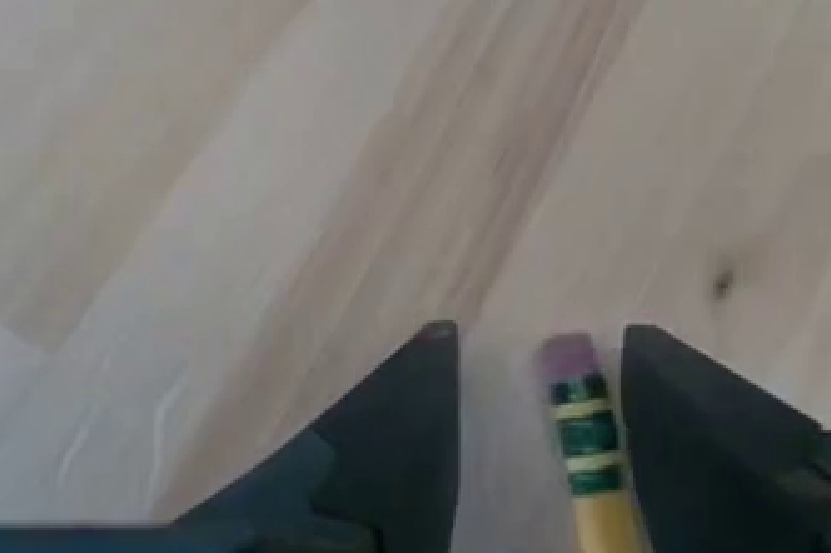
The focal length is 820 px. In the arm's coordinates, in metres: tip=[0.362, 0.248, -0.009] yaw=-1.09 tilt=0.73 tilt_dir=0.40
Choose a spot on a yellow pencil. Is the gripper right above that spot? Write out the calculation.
Yellow pencil: at (596, 489)
Going straight down, the gripper lands at: (550, 375)
Offset right in the picture ≈ 0.006 m
Offset up in the picture ≈ -0.015 m
Picture right, in the arm's axes = (cos(yaw), sin(yaw)) = (cos(-1.09), sin(-1.09)) = (0.462, -0.887)
Picture up, in the arm's axes = (-sin(yaw), cos(yaw)) = (0.887, 0.462)
Move = offset right × picture right + offset up × picture up = 0.006 × (0.462, -0.887) + (-0.015) × (0.887, 0.462) = (-0.011, -0.012) m
New position = tip + move = (0.362, 0.248) + (-0.011, -0.012) = (0.351, 0.236) m
Distance to move = √((-0.011)² + (-0.012)²) = 0.016 m
Lined up (within 0.02 m)? 0.016 < 0.02, so yes
